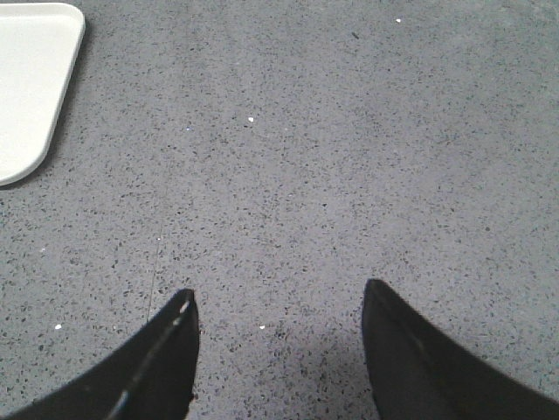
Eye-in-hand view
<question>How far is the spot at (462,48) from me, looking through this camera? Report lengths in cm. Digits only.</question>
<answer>42.7</answer>
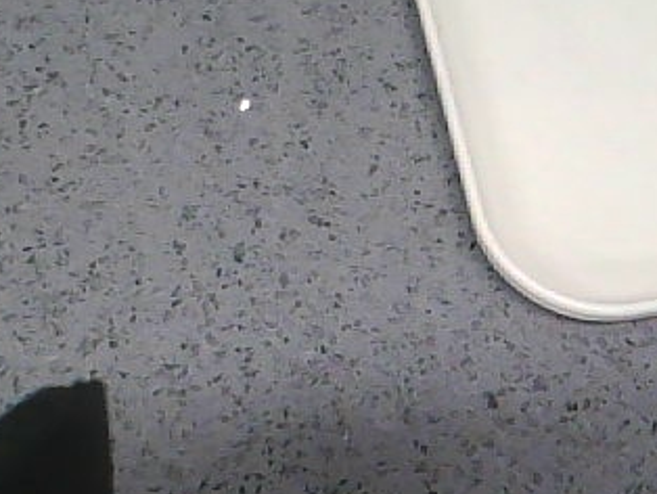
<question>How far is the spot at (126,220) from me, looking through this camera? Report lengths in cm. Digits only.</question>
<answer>27.3</answer>
